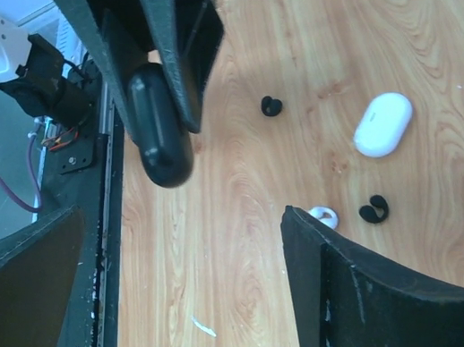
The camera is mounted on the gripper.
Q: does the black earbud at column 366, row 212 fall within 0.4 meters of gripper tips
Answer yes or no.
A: Yes.
